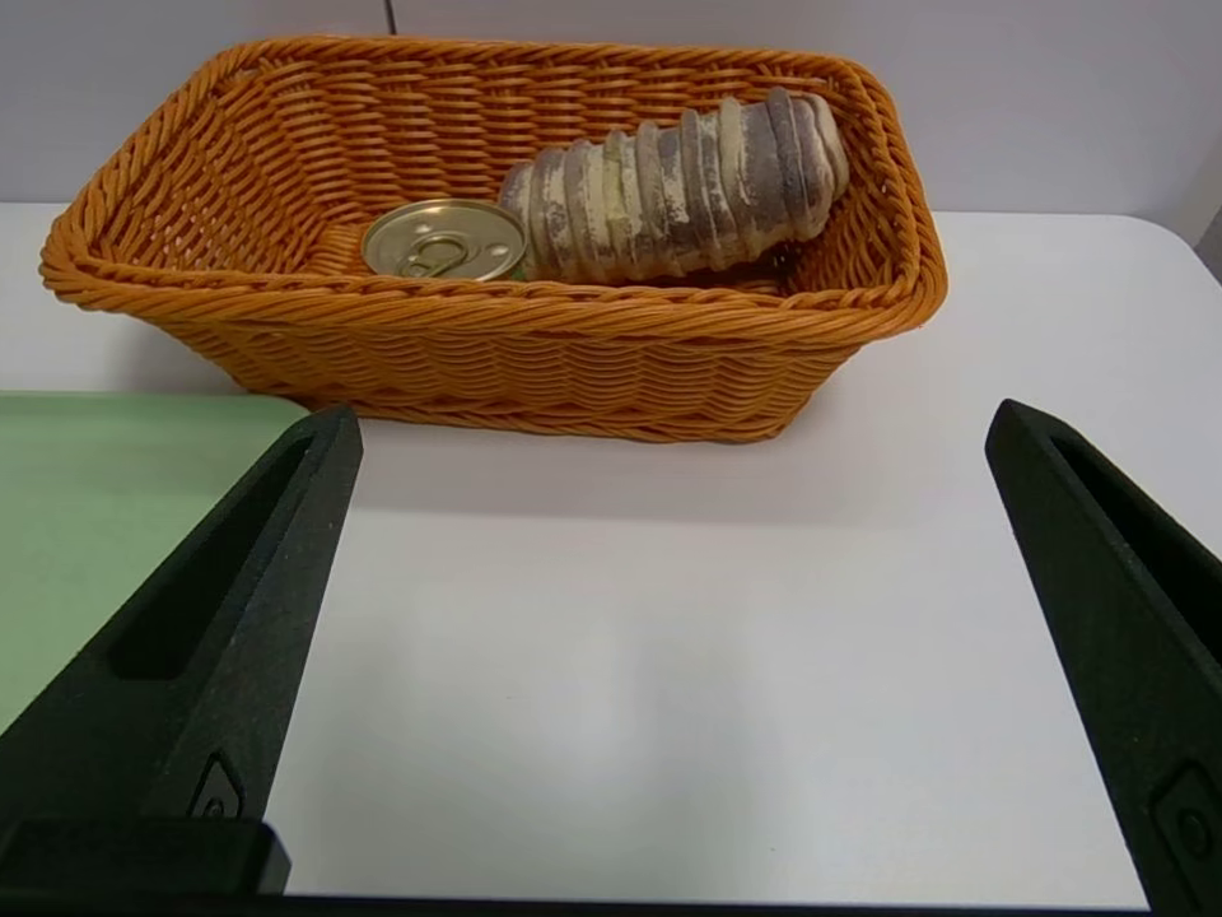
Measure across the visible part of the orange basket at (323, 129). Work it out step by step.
Actual size ≈ 29.8 cm
Opposite edges: (54, 223), (939, 252)
Apparent size = √((939 − 54)² + (252 − 223)²) = 885 px
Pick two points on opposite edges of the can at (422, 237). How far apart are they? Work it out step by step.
Actual size ≈ 6.7 cm
Opposite edges: (365, 235), (525, 241)
Apparent size = √((525 − 365)² + (241 − 235)²) = 160 px
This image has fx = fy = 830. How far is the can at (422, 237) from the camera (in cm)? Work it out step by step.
Distance = focal length × actual size / apparent size = 830 × 6.7 / 160 = 34.8 cm
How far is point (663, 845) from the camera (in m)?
0.23
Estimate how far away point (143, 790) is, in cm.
6.6
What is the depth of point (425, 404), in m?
0.33
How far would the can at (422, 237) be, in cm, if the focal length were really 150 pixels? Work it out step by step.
Distance = focal length × actual size / apparent size = 150 × 6.7 / 160 = 6.3 cm
